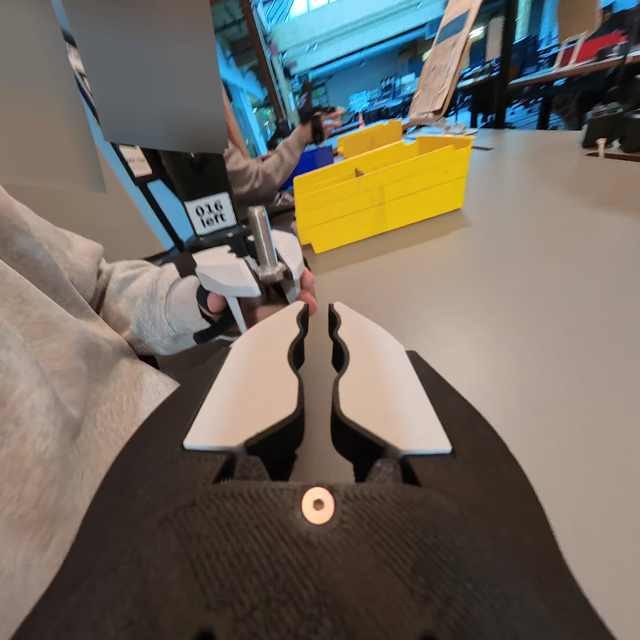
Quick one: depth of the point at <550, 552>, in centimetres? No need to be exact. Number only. 5
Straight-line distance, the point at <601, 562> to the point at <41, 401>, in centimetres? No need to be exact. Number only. 34
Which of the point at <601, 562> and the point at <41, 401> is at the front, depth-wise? point at <601, 562>
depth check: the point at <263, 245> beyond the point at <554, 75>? No
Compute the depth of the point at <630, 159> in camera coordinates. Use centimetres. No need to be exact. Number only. 44
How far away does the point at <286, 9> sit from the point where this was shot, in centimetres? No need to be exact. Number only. 486
